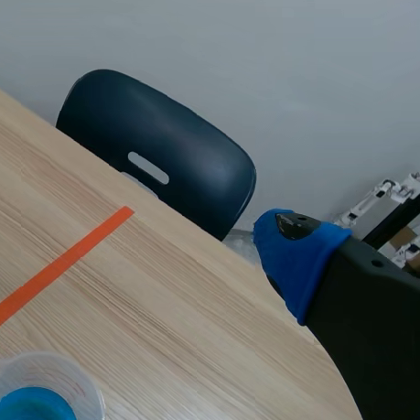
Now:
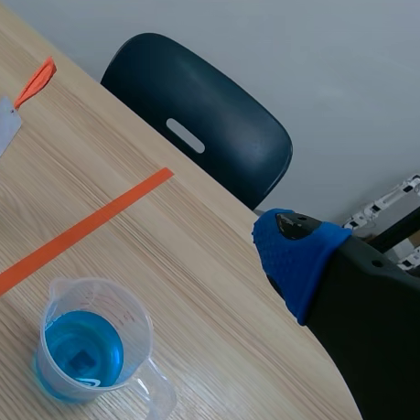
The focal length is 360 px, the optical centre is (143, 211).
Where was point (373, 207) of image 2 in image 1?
[350, 214]
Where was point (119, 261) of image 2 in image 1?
[76, 317]
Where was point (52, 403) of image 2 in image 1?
out of view
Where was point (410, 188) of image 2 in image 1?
[382, 192]
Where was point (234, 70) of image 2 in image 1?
[195, 96]
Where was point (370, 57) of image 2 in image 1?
[324, 71]
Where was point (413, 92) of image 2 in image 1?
[370, 101]
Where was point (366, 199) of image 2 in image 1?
[341, 208]
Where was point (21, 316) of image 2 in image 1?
out of view
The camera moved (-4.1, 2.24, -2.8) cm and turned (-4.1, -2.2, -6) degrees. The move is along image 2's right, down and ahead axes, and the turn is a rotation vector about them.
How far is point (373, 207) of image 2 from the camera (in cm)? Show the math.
Match in image 1: (350, 214)
Lens distortion: small
Without the rotation = (350, 214) rotated by (4.1, 2.2, 6) degrees = (369, 211)
Shift in x = 369 - 373 = -4 px, too small to triangulate
Depth ~ 166.7 cm
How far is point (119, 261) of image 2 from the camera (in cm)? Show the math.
Match in image 1: (76, 317)
Lens distortion: small
Without the rotation = (76, 317) rotated by (4.1, 2.2, 6) degrees = (82, 282)
Shift in x = 82 - 119 = -37 px
Pixels from centre = 82 - 143 = -61 px
Depth = (focal length * move right - pixels from centre * move ahead) / shift = (360 * (-4.1) - (-61) * (-2.8)) / (-37) = (-1476 - 170.8) / (-37) = -1646.8 / (-37) = 44.5 cm
